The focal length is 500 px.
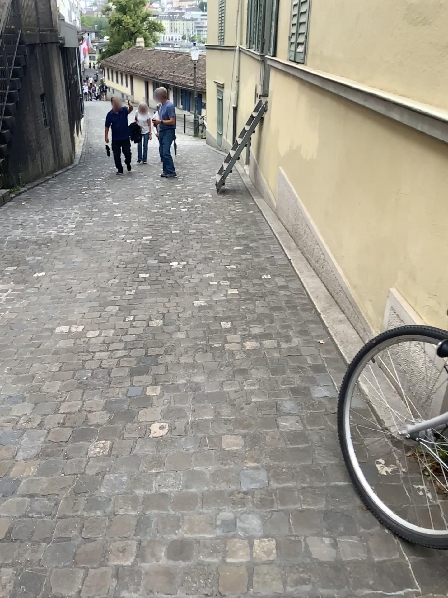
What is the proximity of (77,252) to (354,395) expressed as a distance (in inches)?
132

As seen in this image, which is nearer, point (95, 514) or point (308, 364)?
point (95, 514)

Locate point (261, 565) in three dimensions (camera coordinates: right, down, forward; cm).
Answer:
(12, 86, 156)

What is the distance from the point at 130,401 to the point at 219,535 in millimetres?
898

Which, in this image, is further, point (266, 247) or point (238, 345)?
point (266, 247)

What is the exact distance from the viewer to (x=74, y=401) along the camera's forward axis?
7.93ft

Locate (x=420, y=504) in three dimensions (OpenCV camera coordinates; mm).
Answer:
(695, 748, 1748)

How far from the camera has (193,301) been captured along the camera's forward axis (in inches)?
142

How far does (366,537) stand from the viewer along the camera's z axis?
164 centimetres

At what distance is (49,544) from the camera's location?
1.65 m

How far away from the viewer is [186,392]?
8.07 ft

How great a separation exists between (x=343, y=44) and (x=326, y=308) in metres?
1.80

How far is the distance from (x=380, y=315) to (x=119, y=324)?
1646mm

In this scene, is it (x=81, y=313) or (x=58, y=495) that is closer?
(x=58, y=495)

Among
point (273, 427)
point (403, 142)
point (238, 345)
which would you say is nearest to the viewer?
point (273, 427)

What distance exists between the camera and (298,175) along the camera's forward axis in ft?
15.8

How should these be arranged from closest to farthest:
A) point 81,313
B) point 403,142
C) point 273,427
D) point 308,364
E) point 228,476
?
1. point 228,476
2. point 273,427
3. point 403,142
4. point 308,364
5. point 81,313

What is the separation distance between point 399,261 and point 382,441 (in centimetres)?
85

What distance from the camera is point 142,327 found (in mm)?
3203

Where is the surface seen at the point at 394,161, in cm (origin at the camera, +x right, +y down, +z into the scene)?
(84, -65, 244)

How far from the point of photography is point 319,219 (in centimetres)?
398

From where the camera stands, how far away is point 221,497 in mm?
1814

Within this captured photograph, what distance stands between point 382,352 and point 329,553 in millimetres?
1128
